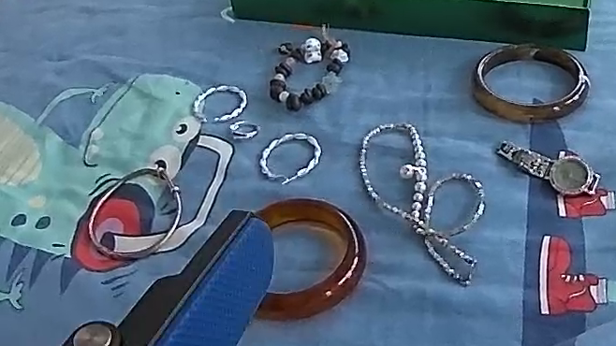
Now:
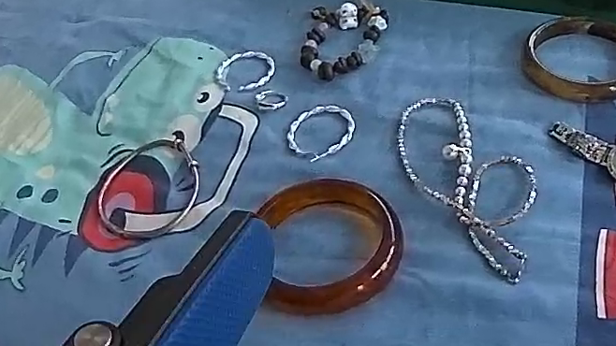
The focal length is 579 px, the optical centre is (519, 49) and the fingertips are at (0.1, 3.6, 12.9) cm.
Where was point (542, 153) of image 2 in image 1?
[490, 170]
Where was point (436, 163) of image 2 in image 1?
[395, 182]
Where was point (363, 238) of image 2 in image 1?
[331, 251]
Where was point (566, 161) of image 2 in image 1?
[512, 176]
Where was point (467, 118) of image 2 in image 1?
[422, 141]
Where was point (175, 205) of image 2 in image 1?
[160, 227]
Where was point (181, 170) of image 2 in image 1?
[164, 196]
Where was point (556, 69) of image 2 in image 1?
[504, 94]
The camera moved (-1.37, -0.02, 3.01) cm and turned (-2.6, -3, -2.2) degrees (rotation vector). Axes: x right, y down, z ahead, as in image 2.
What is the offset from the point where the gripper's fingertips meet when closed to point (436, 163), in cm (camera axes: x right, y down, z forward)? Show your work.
In image 1: (395, 182)
Lens distortion: too large to triangulate
Estimated depth ≈ 28.7 cm
Right of the camera ≈ -4.2 cm
Down from the camera ≈ 5.8 cm
From the fingertips = (right, down, depth) - fingertips = (-4.2, 5.8, 28.7) - (0.1, 3.6, 12.9) = (-4.3, 2.2, 15.8) cm
Between the fingers? no
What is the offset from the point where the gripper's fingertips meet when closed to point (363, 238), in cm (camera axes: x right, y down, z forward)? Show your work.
In image 1: (331, 251)
Lens distortion: too large to triangulate
Estimated depth ≈ 25.1 cm
Right of the camera ≈ -7.2 cm
Down from the camera ≈ 8.8 cm
From the fingertips = (right, down, depth) - fingertips = (-7.2, 8.8, 25.1) - (0.1, 3.6, 12.9) = (-7.3, 5.2, 12.2) cm
Between the fingers? no
